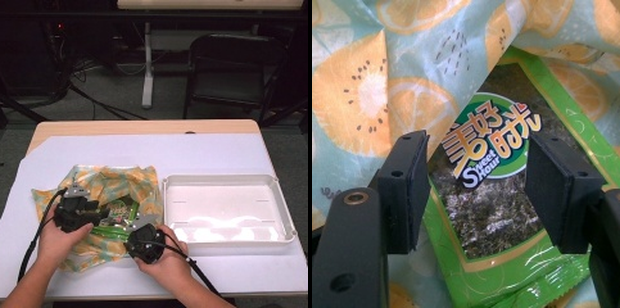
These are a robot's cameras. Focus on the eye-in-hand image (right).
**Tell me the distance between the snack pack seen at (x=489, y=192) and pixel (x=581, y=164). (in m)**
Just about 0.055m.

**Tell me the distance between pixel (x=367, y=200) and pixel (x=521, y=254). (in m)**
Just about 0.075m.

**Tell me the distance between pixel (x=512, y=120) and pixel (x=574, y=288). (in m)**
Just about 0.085m.

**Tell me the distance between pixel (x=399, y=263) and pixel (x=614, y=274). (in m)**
Just about 0.082m.

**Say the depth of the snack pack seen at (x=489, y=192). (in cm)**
About 13.0cm.

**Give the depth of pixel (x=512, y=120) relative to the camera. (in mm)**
I'd estimate 151mm.

